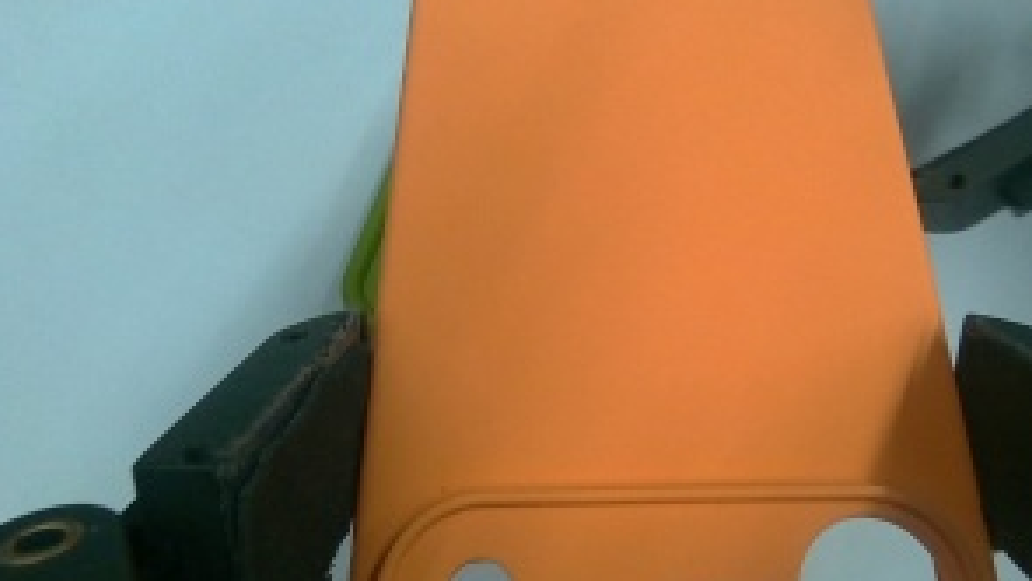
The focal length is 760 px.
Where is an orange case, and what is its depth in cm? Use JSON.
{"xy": [662, 386], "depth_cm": 8.5}
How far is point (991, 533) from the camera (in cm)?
8.3
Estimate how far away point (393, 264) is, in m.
0.091
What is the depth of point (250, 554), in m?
0.062
